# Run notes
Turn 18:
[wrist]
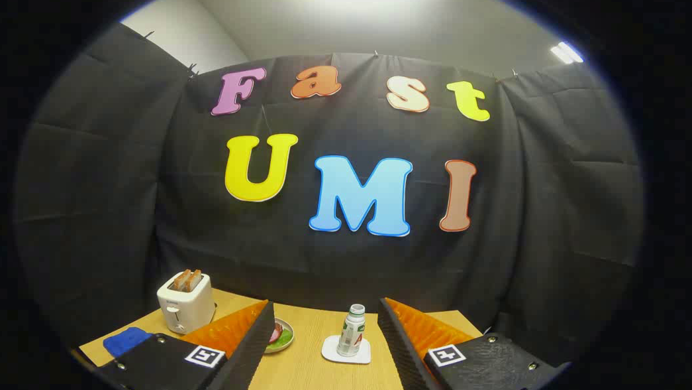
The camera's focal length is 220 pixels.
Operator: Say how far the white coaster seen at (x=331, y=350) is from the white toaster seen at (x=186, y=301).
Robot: 44.0 centimeters
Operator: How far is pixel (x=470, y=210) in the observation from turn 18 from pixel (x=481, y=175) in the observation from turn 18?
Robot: 16.4 centimeters
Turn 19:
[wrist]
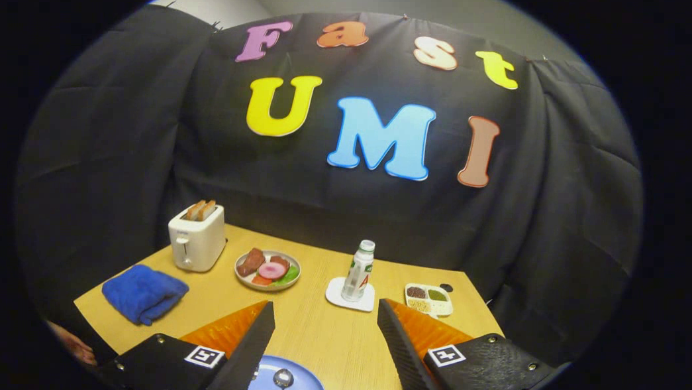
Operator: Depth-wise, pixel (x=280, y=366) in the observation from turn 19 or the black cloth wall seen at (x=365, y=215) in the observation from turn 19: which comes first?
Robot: pixel (x=280, y=366) in the observation from turn 19
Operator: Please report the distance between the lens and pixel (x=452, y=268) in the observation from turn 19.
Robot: 77.5 centimeters
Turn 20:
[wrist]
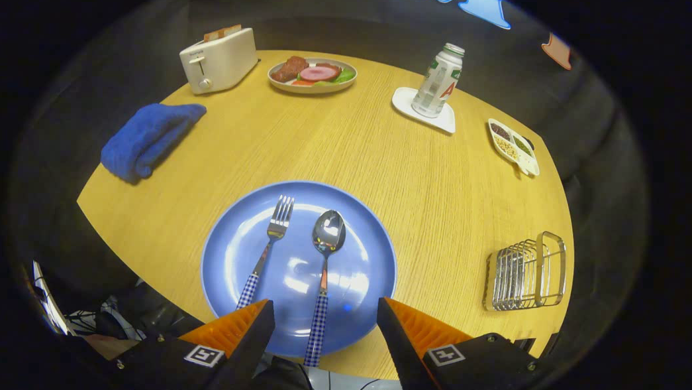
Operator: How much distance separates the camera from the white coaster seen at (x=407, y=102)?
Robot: 42.9 centimeters
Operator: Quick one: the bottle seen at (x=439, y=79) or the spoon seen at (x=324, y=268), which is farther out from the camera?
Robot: the bottle
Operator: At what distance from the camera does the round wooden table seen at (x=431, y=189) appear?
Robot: 30.3 centimeters
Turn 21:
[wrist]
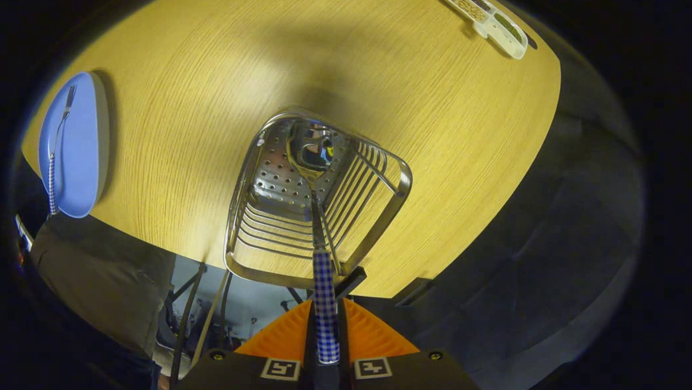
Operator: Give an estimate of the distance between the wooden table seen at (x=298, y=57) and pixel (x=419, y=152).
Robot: 15.6 centimeters
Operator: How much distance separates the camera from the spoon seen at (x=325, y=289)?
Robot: 11.6 centimeters
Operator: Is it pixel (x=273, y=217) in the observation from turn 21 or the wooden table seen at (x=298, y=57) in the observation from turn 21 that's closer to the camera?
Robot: the wooden table seen at (x=298, y=57) in the observation from turn 21
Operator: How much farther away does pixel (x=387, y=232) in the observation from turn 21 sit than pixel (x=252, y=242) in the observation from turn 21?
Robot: 3.5 centimeters
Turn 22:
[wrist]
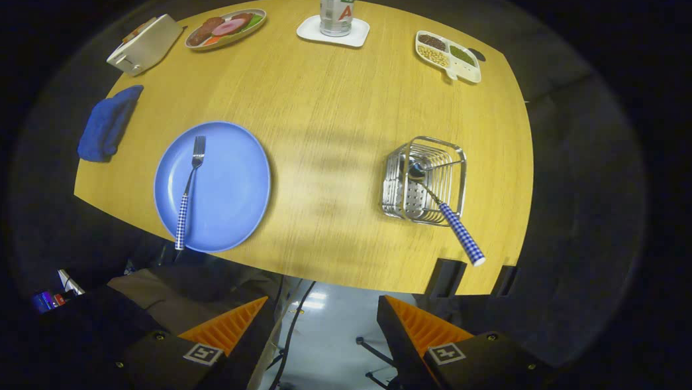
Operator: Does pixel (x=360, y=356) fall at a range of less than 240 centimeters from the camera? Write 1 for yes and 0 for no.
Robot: 1
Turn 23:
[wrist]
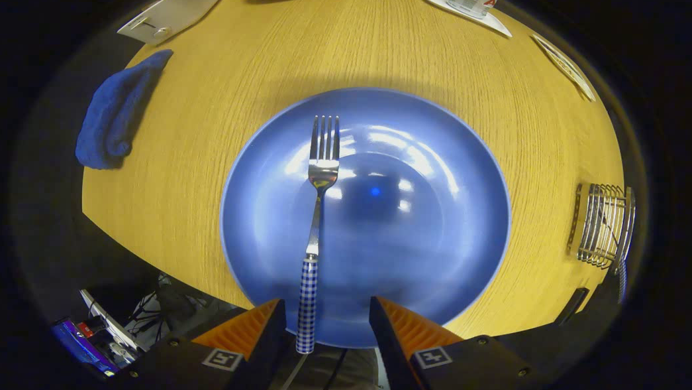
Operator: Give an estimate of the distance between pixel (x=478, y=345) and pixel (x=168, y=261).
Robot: 29.5 centimeters
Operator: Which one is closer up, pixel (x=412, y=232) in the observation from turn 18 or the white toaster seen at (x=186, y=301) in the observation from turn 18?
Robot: the white toaster seen at (x=186, y=301) in the observation from turn 18
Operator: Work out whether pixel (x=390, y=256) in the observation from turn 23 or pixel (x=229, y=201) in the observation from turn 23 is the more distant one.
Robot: pixel (x=390, y=256) in the observation from turn 23
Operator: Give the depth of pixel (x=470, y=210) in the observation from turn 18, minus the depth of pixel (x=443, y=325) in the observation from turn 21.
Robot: 28.6 centimeters
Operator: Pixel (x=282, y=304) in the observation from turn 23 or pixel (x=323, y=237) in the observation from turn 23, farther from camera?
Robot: pixel (x=323, y=237) in the observation from turn 23
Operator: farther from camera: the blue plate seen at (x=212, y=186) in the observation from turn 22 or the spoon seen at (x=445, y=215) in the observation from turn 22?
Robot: the blue plate
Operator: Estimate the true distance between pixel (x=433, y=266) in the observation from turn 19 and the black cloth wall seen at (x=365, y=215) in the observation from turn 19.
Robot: 37.4 centimeters
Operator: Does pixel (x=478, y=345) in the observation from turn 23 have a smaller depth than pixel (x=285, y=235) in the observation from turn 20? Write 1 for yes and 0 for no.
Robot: 1
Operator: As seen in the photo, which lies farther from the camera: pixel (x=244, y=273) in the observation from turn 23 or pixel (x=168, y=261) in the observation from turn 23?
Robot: pixel (x=168, y=261) in the observation from turn 23
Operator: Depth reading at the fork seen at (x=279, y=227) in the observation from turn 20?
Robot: 23.6 centimeters
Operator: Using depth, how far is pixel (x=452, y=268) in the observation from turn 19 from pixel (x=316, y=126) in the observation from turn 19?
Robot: 82.6 centimeters
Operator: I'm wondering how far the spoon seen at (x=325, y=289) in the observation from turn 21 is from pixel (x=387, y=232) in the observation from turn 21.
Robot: 16.4 centimeters
